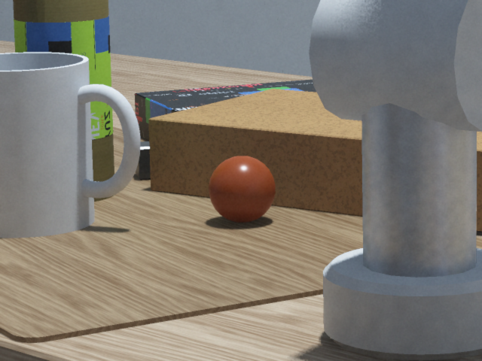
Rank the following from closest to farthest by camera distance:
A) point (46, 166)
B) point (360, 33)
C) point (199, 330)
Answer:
point (360, 33) → point (199, 330) → point (46, 166)

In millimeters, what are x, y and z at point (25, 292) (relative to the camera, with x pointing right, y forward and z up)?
(-111, 992, -58)

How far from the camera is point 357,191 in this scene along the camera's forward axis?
1.15 meters

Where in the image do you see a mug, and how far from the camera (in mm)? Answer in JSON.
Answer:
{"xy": [54, 144], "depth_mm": 1114}

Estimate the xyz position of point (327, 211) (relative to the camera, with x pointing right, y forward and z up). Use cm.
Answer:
(5.2, 116.7, -1.9)

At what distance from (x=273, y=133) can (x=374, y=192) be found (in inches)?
12.00

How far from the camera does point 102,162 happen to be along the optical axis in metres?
1.22

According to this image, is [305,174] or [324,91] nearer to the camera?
[324,91]

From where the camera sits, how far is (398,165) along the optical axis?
868 mm

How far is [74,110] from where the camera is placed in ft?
3.68

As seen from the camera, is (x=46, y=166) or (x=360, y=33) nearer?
(x=360, y=33)

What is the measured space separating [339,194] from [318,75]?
0.29m

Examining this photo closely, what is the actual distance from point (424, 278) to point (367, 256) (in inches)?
1.32

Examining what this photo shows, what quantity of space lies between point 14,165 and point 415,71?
1.110 feet

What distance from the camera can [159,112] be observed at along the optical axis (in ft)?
4.57

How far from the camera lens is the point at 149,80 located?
1.75 metres

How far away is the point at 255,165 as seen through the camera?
3.711ft

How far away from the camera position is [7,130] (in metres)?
1.11
